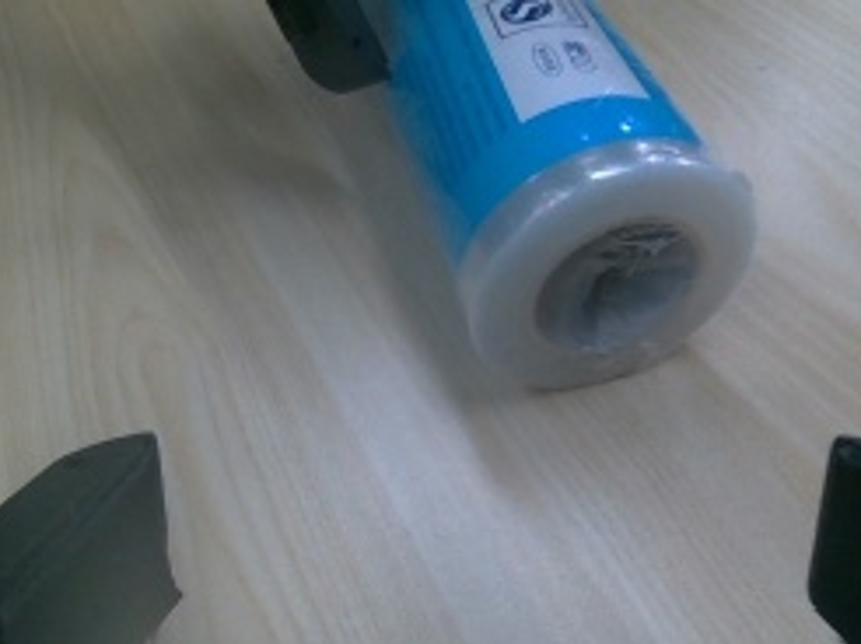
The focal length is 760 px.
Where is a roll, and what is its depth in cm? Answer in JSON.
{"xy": [596, 218], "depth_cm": 14.2}
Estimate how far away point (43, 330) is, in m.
0.200
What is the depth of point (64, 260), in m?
0.215
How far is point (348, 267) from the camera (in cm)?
20.4
